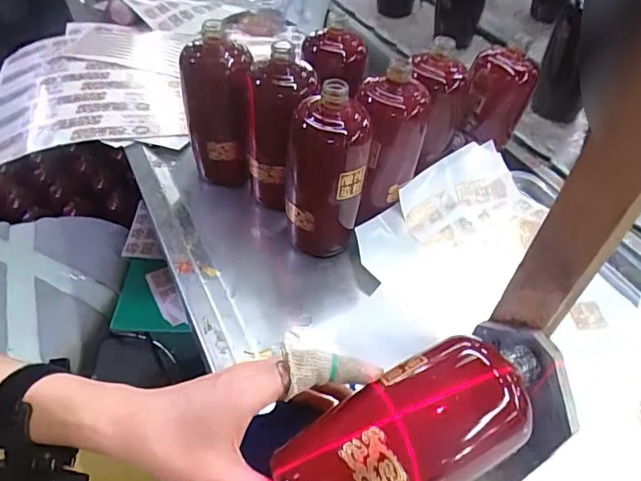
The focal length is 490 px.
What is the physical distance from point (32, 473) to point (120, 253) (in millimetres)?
584

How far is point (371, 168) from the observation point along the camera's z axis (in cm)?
52.6

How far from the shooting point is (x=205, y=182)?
633 mm

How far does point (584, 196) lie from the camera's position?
28.5cm

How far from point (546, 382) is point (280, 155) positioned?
0.426m

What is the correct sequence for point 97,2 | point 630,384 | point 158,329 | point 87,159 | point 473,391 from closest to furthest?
point 473,391 → point 630,384 → point 158,329 → point 97,2 → point 87,159

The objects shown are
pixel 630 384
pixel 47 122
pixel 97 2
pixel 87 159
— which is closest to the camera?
pixel 630 384

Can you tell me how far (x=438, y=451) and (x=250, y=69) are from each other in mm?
450

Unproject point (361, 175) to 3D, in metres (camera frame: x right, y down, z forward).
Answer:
(0.041, -0.064, 0.483)

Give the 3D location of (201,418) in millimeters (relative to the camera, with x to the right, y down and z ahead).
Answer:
(-71, 106, 289)

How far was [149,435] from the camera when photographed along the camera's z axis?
288 mm

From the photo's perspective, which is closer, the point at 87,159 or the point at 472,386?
the point at 472,386

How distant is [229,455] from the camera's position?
0.291 m

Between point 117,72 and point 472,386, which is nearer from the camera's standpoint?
point 472,386

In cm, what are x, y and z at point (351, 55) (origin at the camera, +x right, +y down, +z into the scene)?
(3.8, -23.0, 60.3)

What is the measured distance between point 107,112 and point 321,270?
1.366ft

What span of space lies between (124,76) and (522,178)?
2.033 ft

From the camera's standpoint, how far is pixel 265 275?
1.782ft

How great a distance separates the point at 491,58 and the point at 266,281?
0.386 m

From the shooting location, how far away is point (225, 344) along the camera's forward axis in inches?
18.47

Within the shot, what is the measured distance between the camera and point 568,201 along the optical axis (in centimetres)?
29.5

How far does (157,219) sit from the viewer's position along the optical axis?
1.864 feet
